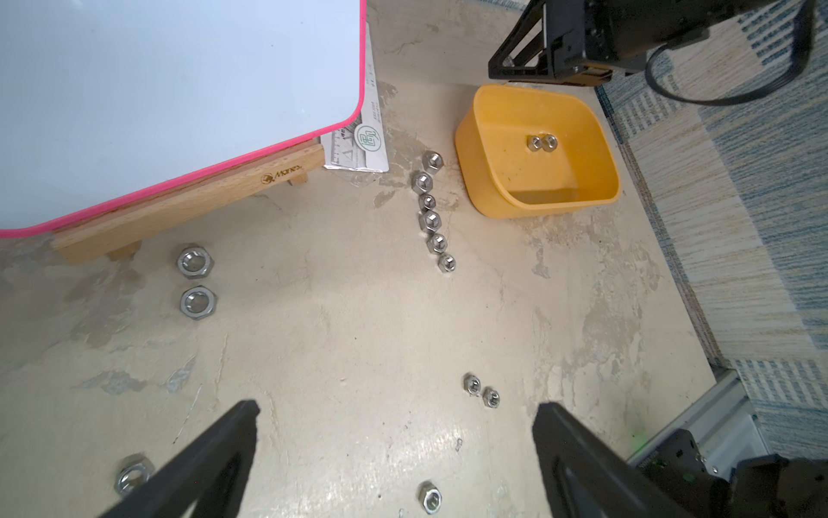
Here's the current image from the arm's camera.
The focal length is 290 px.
To aim the arm at the whiteboard at 151,92, jog it 151 millimeters to the left and 90 millimeters up.
To aim the arm at the wooden stand at 110,234, jog it 190 millimeters to the left and 13 millimeters up.
Measured at the fingertips, my distance to the shallow yellow-orange plastic tray at 522,182 is 403 millimeters.
Projected onto the approach axis, the distance from the fingertips to the wooden stand at 110,234 comes to 111 millimeters.
